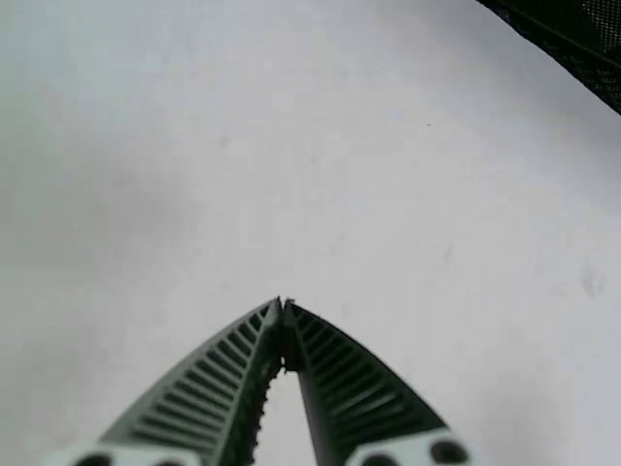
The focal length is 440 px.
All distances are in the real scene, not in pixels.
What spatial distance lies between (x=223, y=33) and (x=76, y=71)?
0.068 metres

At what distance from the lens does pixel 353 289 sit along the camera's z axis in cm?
20.5

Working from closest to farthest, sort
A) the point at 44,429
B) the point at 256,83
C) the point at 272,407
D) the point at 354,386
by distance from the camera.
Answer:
the point at 354,386, the point at 44,429, the point at 272,407, the point at 256,83

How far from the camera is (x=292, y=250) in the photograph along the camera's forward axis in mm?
198

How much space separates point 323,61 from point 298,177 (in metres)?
0.065

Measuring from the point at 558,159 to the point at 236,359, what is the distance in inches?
9.79

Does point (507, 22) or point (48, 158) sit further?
point (507, 22)

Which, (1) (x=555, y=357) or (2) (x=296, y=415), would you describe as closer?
(2) (x=296, y=415)

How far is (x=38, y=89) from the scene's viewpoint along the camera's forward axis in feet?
0.575

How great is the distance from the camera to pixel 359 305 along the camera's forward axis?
205 millimetres

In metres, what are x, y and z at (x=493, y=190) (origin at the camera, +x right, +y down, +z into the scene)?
(0.103, -0.024, 0.247)

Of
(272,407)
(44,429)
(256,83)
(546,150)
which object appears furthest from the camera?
(546,150)

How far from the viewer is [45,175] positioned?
169mm

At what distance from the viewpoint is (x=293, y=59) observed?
21.9cm

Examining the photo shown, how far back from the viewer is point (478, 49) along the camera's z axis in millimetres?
267

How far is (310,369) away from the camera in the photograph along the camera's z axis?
102 mm

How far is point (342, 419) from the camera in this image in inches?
3.45

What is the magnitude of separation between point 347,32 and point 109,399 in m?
0.205

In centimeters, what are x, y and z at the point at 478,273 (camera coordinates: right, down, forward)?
(8.9, 2.1, 23.2)

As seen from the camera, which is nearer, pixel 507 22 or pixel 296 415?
pixel 296 415

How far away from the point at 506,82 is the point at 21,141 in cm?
25.8

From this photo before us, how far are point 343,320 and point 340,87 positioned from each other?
0.117 m

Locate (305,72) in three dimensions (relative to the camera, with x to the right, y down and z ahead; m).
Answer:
(-0.003, -0.081, 0.220)
